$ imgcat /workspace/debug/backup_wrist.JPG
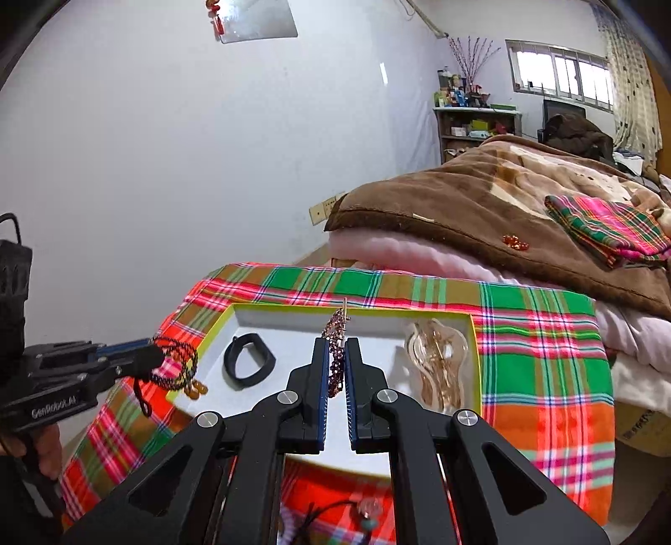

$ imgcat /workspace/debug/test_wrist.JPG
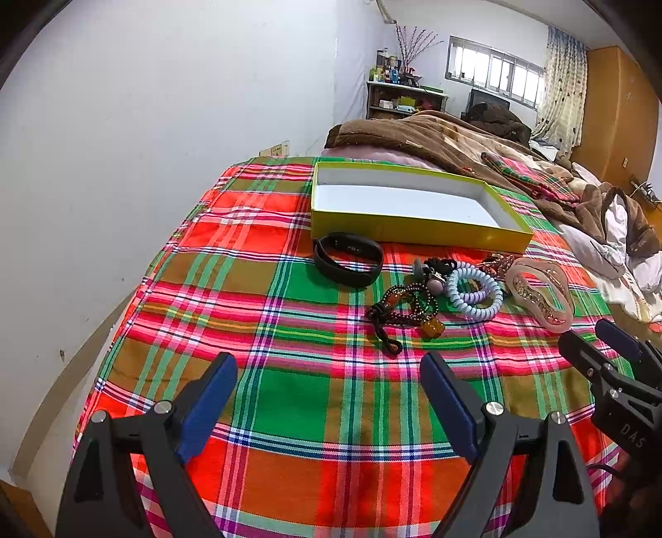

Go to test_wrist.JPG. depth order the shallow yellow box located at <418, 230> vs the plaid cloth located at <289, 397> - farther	The shallow yellow box.
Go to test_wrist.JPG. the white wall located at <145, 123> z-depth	0.532 m.
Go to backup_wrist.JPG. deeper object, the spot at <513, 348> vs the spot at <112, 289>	The spot at <112, 289>.
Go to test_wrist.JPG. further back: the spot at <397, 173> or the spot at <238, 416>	The spot at <397, 173>.
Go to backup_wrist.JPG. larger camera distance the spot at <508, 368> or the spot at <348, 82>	The spot at <348, 82>.
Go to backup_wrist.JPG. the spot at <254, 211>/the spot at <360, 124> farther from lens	The spot at <360, 124>.
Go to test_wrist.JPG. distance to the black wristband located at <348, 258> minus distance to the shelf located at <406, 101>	-1.628 m.
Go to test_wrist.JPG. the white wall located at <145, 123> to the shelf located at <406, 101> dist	2.246 m.
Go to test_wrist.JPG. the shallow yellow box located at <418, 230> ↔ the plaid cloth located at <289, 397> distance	0.201 m.
